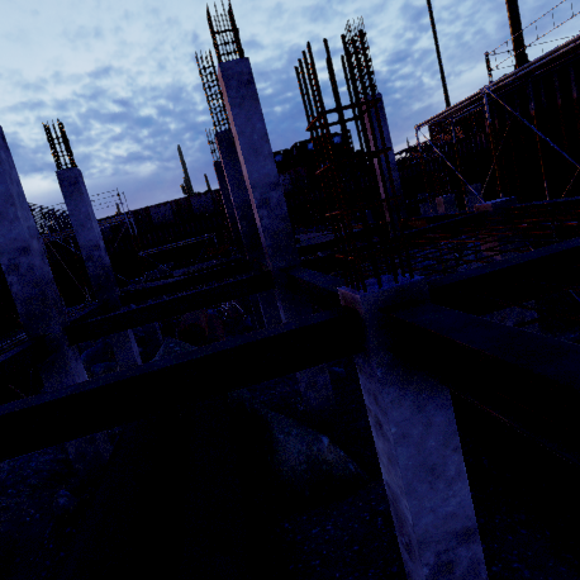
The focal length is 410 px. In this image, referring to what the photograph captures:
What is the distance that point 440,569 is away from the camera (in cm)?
396

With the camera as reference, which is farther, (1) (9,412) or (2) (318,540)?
(2) (318,540)

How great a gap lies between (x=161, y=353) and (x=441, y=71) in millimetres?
29726

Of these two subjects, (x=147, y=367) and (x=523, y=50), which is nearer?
(x=147, y=367)

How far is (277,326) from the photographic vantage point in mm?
3773

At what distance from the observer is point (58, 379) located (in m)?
7.75

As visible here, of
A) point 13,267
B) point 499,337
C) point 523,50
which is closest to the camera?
point 499,337

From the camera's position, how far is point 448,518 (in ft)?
12.8

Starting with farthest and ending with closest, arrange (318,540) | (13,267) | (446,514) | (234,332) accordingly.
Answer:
(234,332) > (13,267) > (318,540) > (446,514)

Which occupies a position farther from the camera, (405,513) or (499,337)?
(405,513)

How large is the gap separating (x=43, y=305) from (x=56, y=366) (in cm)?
123

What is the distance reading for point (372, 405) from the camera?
4.02m

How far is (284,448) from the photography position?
8.45 metres

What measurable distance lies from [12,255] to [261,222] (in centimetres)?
483

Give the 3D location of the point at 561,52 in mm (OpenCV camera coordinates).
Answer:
(6174, -5454, 9758)

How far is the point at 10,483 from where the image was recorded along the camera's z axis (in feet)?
30.4

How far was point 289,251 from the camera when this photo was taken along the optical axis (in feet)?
27.5

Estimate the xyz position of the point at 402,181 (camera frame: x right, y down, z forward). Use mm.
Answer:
(11711, -11559, 44098)

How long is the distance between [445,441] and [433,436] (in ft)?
0.42

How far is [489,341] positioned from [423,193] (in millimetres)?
41463

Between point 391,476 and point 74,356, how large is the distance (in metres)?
6.76

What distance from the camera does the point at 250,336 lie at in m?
3.66

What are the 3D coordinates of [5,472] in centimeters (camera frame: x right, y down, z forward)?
(-711, 456, 962)
